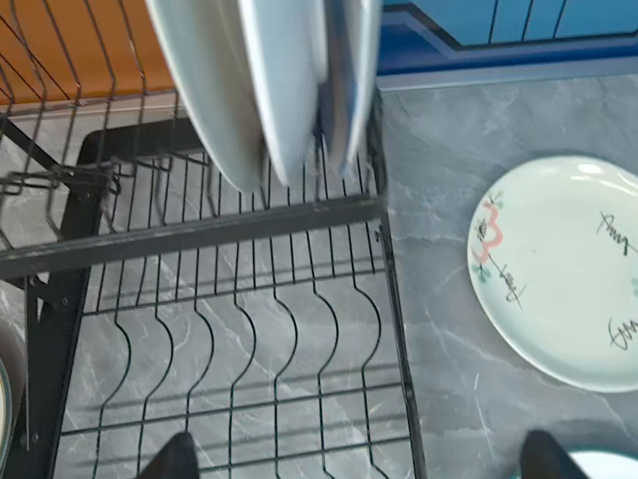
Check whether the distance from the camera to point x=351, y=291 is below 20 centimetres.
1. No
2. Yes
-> 1
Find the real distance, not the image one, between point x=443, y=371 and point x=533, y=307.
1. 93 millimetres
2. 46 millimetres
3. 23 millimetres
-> 1
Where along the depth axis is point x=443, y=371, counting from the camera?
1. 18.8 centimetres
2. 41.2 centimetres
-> 2
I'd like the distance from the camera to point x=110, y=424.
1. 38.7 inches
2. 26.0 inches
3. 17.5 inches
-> 3
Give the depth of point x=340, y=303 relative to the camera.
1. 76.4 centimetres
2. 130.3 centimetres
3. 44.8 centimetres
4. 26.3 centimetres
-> 3
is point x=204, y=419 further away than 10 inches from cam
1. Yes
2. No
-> 1
